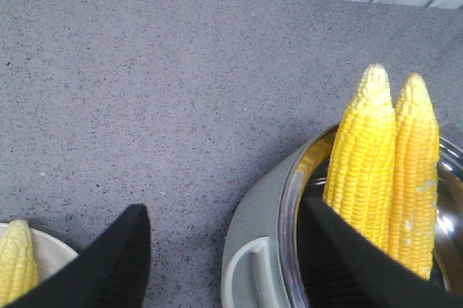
approach-axis distance from fingertips to the corn at 359,182 (inches) = 6
gripper aim correction toward the white plate at 53,253 (inches; positive means right and up) = [-5, -5]
the white plate at 53,253 offset from the jaw tips along pointing direction (inches) = 6
the corn at 359,182 horizontal offset from tool tip (inches; count right as positive) = +4
